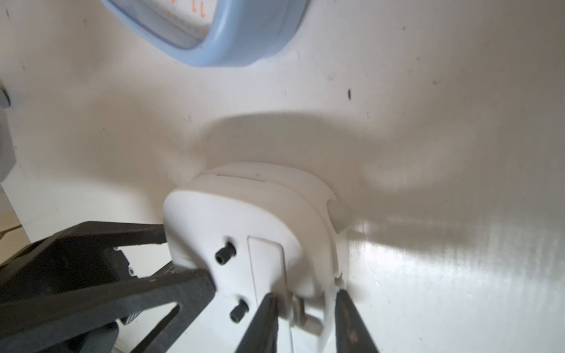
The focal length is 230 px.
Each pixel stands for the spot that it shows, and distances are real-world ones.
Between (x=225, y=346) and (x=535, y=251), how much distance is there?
9.13 inches

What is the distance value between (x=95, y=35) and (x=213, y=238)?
153 mm

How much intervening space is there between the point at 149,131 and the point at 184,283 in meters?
0.099

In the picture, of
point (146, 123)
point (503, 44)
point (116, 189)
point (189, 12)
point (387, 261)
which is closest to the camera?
point (503, 44)

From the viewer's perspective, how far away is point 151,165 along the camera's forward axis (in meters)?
0.172

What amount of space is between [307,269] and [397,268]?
0.052 m

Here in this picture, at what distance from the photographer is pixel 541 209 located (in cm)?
7.2

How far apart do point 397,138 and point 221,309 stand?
0.114m

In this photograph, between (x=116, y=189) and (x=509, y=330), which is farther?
(x=116, y=189)

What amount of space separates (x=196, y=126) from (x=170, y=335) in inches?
3.92

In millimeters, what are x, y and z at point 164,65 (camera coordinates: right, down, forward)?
(-65, -58, 134)

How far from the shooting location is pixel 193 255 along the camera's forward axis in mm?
119

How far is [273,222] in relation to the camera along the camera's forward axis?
0.086 meters

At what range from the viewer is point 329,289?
0.301 ft

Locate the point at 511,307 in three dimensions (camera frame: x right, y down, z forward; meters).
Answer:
(0.094, 0.050, 0.086)

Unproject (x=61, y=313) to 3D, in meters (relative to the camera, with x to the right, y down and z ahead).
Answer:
(-0.080, 0.047, 0.092)

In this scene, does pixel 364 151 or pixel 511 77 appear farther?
pixel 364 151

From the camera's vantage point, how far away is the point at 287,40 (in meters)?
0.089

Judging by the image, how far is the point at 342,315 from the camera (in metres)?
0.079

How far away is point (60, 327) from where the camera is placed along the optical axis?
91 millimetres

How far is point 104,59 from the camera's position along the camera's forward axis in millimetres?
162

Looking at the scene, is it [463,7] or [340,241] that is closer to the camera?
[463,7]

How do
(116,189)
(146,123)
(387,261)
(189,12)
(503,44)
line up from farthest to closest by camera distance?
(116,189) → (146,123) → (387,261) → (189,12) → (503,44)
